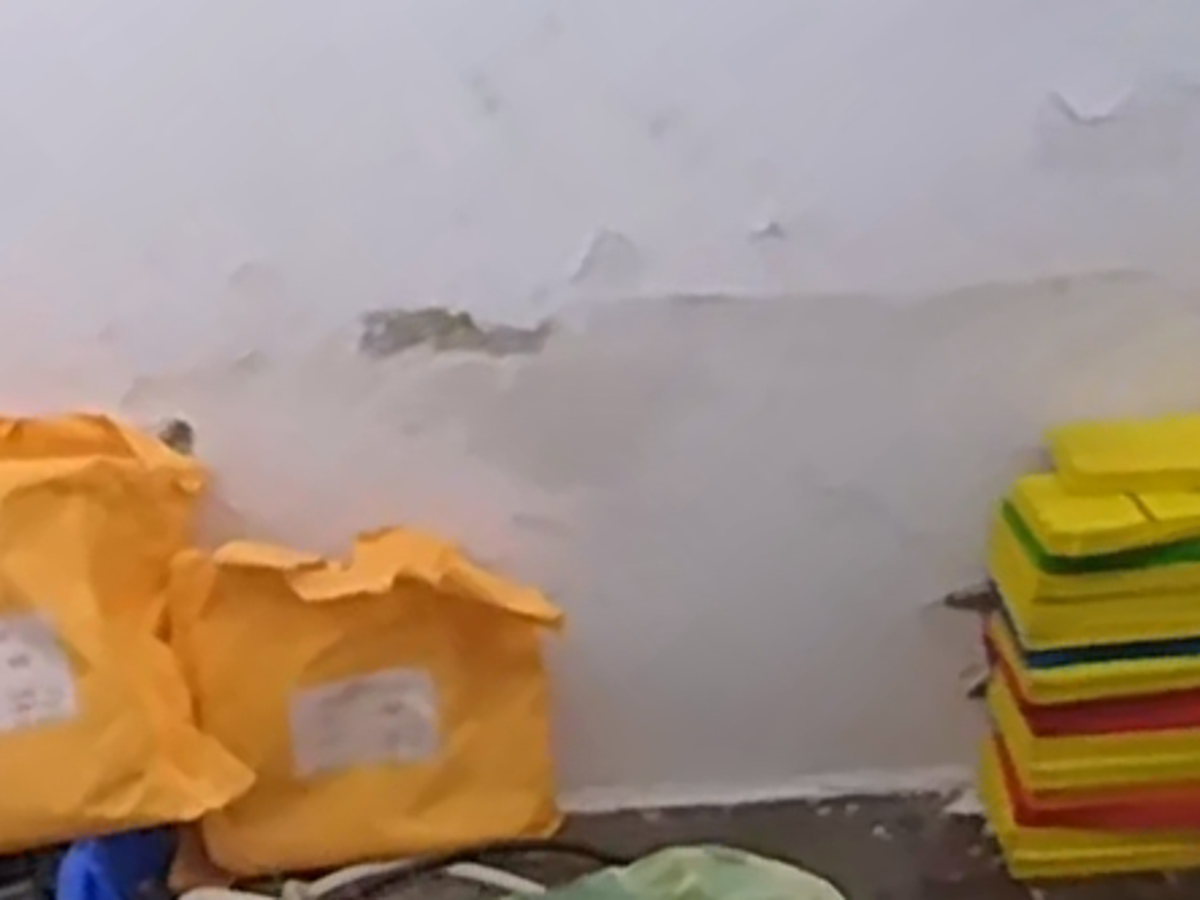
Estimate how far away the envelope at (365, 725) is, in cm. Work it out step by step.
Edge pixels: (168, 624), (561, 624)
Real span ≈ 18.5 cm
Span in the image = 561 − 168 = 393 px
Focal length ≈ 1720 px
Distance from the camera = focal length × real span / span in the image = 1720 × 18.5 / 393 = 81.0 cm
